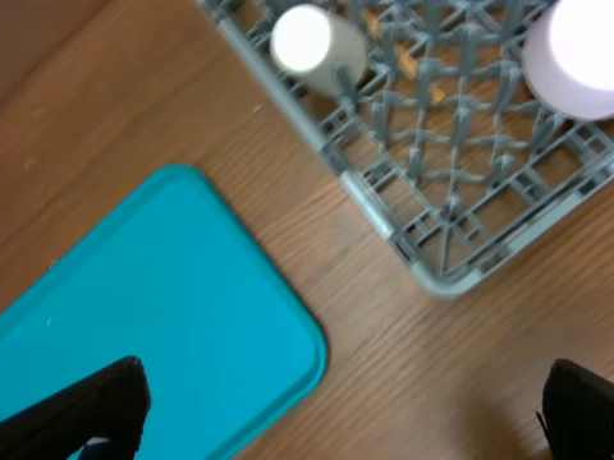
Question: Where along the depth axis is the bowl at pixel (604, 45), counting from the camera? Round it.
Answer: 29 cm.

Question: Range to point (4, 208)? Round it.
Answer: 58 cm.

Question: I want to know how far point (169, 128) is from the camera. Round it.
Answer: 52 cm.

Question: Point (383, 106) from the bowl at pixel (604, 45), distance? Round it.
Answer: 20 cm.

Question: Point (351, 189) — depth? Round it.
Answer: 35 cm.

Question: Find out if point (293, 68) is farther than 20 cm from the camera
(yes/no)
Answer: Yes.

